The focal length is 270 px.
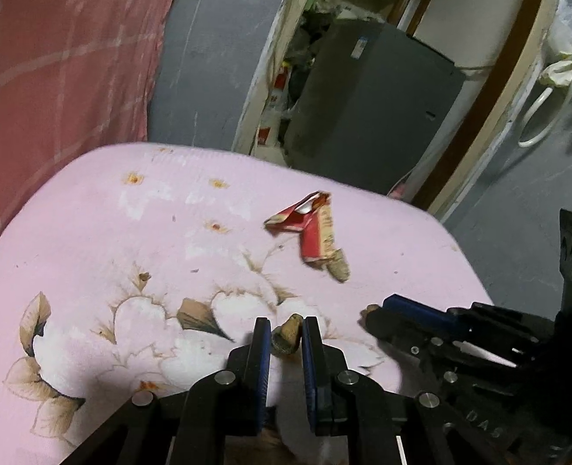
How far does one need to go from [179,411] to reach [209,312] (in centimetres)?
6.9

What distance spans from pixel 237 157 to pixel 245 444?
240 millimetres

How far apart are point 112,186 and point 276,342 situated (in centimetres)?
15.4

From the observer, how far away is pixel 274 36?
1.467 ft

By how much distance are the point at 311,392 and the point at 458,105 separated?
1.32 m

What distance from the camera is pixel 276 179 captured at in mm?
255

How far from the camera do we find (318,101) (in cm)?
113.0

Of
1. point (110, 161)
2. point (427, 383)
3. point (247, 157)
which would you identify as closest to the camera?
point (427, 383)

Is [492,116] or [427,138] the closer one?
[492,116]

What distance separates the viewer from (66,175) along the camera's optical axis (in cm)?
16.2

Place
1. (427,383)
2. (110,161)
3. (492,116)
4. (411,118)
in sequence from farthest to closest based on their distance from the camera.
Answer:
(411,118)
(492,116)
(110,161)
(427,383)

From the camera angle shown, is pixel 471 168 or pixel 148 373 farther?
pixel 471 168

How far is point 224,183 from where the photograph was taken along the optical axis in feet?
0.70

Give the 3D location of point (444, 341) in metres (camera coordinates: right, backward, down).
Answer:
(0.085, -0.116, 0.056)

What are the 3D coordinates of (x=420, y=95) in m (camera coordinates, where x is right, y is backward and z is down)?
(0.553, -0.912, -0.581)

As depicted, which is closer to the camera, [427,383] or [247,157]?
[427,383]

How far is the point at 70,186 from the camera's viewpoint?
0.500 feet

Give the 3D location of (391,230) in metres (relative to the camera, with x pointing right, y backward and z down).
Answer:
(0.107, -0.259, -0.004)

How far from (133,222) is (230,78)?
472 mm

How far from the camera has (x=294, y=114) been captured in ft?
4.60

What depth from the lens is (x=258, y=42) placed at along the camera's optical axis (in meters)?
0.45

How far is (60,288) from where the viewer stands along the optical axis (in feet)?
0.32

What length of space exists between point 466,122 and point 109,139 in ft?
3.33
